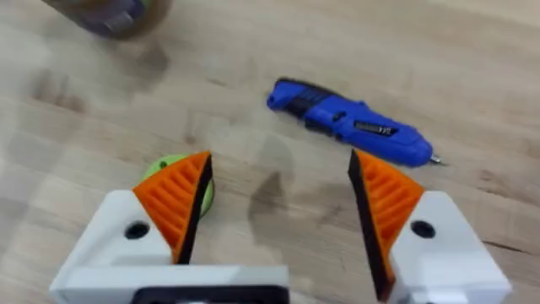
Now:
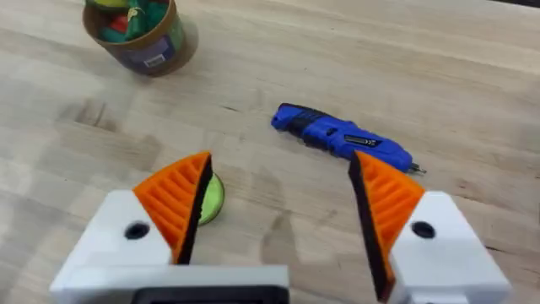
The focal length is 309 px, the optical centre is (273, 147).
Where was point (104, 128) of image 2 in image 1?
[68, 108]
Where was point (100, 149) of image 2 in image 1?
[66, 133]
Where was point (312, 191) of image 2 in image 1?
[314, 183]
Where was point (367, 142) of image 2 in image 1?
[381, 130]
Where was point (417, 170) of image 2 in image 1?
[436, 162]
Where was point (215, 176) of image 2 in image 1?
hidden
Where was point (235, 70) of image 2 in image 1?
[222, 33]
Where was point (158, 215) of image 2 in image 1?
on the gripper
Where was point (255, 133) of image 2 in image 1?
[247, 114]
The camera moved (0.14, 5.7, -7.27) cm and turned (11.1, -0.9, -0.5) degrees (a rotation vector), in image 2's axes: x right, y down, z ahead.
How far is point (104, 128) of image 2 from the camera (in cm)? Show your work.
Same point in image 1: (68, 108)
Lens distortion: small
Corrected for the turn = (68, 108) rotated by (-11.1, 0.9, 0.5) degrees = (76, 166)
Shift in y = 166 − 128 = 38 px
Pixels from centre = 166 − 147 = 19 px
Depth = (focal length × move down − pixels from centre × move ahead) ÷ shift = (309 × 5.7 − 19 × (-7.27)) ÷ 38 = (1761.3 − (-138.13)) ÷ 38 = 1899.43 ÷ 38 = 50.0 cm
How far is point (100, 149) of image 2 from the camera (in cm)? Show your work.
Same point in image 1: (66, 133)
Lens distortion: small
Corrected for the turn = (66, 133) rotated by (-11.1, 0.9, 0.5) degrees = (71, 191)
Shift in y = 191 − 149 = 42 px
Pixels from centre = 191 − 147 = 44 px
Depth = (focal length × move down − pixels from centre × move ahead) ÷ shift = (309 × 5.7 − 44 × (-7.27)) ÷ 42 = (1761.3 − (-319.88)) ÷ 42 = 2081.18 ÷ 42 = 49.6 cm
